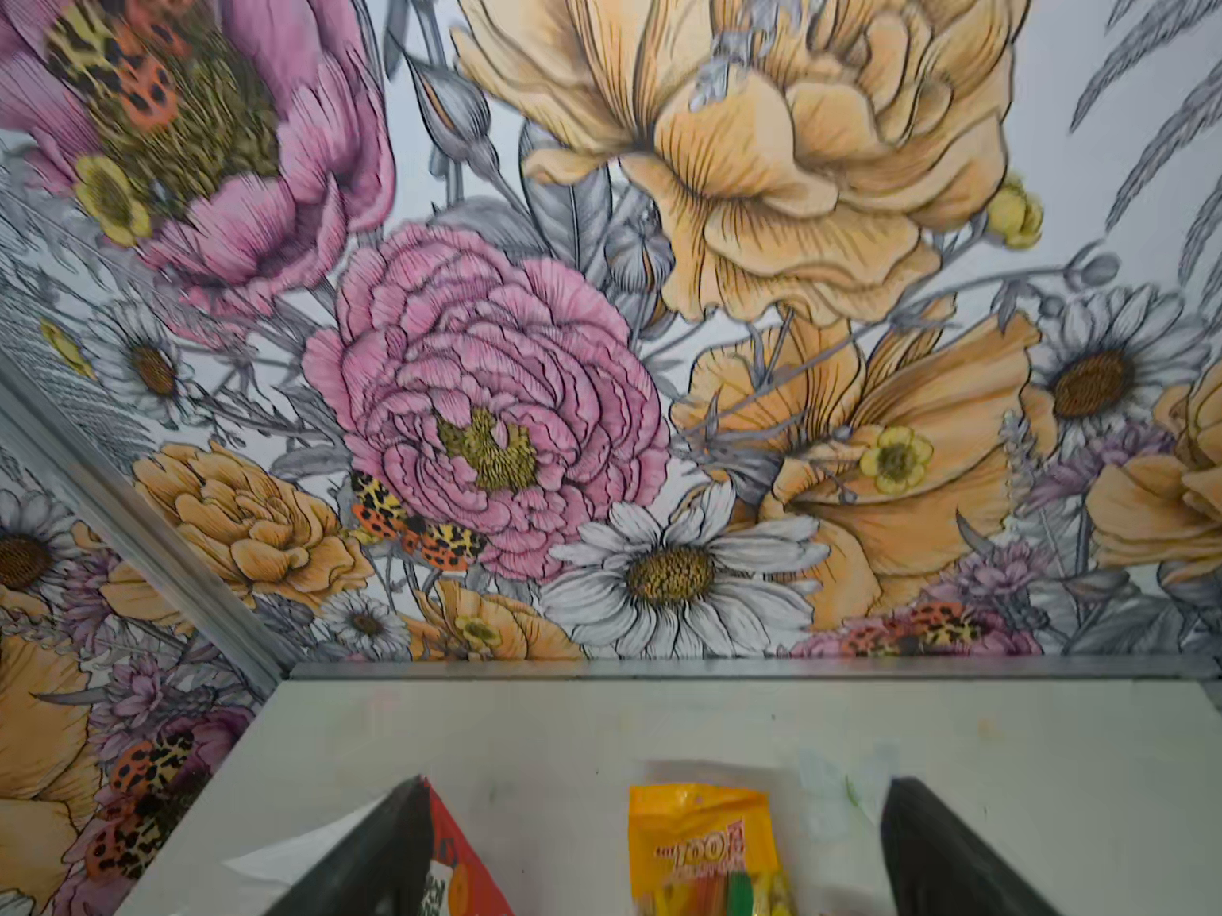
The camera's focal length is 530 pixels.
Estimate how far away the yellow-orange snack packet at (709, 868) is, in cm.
44.2
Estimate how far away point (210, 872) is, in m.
0.580
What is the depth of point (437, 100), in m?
0.359
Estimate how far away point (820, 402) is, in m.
0.444
